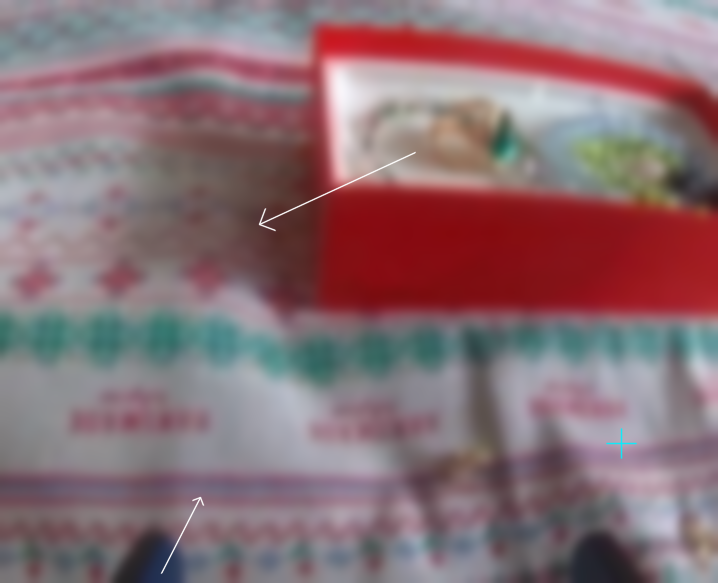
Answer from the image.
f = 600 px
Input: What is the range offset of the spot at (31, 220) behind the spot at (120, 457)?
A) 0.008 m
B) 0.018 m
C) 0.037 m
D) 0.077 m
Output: C
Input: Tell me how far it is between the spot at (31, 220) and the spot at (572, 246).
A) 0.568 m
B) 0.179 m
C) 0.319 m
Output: B
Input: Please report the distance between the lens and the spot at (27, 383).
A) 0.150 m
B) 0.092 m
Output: A
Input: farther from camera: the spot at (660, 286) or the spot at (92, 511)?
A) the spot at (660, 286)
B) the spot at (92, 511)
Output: A
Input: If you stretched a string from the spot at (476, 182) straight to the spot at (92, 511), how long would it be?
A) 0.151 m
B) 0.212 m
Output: A
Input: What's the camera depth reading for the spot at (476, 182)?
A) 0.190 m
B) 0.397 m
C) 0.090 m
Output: A
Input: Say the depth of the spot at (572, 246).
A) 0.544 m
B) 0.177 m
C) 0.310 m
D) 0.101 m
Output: B
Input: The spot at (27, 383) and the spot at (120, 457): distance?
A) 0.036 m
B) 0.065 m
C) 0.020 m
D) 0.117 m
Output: A
